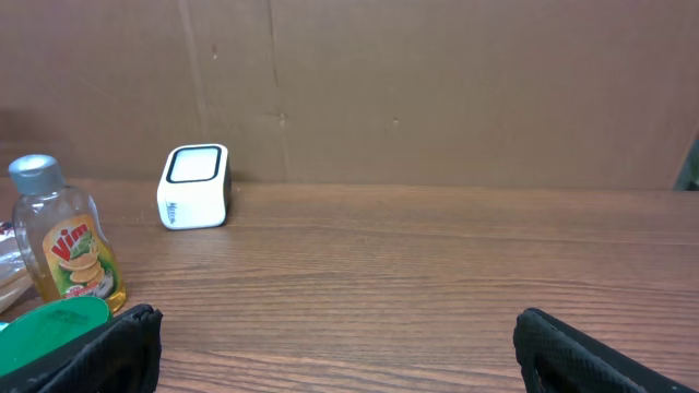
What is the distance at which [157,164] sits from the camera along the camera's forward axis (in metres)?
0.67

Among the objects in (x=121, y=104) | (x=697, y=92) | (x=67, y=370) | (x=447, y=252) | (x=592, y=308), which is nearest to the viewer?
(x=67, y=370)

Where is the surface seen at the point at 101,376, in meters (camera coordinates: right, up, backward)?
(-0.051, -0.037, -0.073)

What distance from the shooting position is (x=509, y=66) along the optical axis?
21.10 inches

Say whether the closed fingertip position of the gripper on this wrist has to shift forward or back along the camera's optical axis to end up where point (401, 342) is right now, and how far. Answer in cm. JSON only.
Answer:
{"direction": "forward", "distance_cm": 22.1}

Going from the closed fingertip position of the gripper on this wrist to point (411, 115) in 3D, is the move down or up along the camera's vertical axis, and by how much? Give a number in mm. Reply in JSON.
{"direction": "up", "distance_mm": 166}

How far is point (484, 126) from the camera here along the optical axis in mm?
578

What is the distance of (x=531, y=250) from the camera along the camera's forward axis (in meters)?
0.44

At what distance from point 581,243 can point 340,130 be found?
389 millimetres

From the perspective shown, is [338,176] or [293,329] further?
[338,176]

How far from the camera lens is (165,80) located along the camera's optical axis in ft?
1.97

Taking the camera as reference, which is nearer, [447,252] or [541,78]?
[447,252]

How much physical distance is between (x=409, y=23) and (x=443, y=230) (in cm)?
31.0

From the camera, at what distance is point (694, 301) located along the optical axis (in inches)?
14.00

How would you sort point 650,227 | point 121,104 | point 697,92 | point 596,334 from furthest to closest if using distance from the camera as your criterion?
point 121,104
point 697,92
point 650,227
point 596,334

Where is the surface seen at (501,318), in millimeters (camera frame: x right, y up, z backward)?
(150, -119, -340)

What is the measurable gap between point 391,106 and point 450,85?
9.7cm

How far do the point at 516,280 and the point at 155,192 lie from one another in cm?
58.1

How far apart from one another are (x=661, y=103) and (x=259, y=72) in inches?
24.70

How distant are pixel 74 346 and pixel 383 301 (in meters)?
0.32

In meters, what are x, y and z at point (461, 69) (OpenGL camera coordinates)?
(0.178, 0.194, -0.545)

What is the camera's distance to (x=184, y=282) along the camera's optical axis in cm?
39.7

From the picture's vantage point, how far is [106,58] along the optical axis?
0.60 meters

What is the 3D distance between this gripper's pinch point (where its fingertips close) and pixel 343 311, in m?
0.27

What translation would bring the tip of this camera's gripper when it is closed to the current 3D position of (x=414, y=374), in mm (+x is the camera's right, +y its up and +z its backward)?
(56, -111, -192)

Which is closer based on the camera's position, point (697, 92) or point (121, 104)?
point (697, 92)

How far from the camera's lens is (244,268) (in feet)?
1.38
